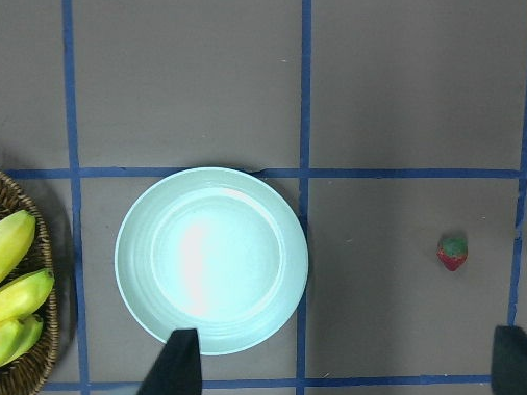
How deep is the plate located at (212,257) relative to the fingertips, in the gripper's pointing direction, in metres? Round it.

0.35

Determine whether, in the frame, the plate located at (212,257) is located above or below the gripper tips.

above

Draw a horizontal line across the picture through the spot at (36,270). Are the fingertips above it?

no

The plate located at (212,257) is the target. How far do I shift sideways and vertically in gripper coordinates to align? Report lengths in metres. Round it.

left by 0.12 and down by 0.07

